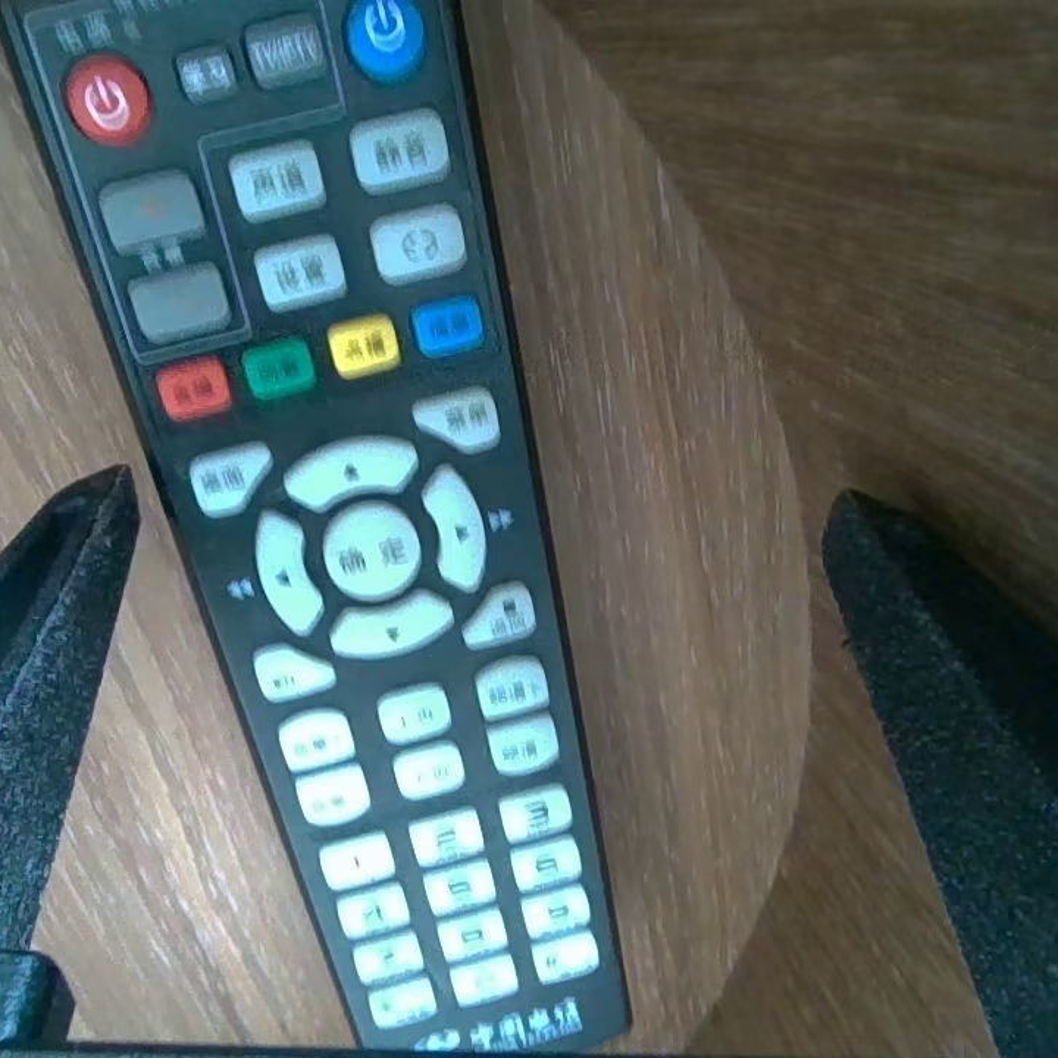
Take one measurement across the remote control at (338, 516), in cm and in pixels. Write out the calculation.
Actual size ~ 4.8 cm
Endpoints: (181, 544), (537, 481)
Apparent size = sqrt((537 - 181)**2 + (544 - 481)**2) = 362 px
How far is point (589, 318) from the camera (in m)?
0.142
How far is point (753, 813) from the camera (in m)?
0.192
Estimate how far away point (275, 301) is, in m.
0.116
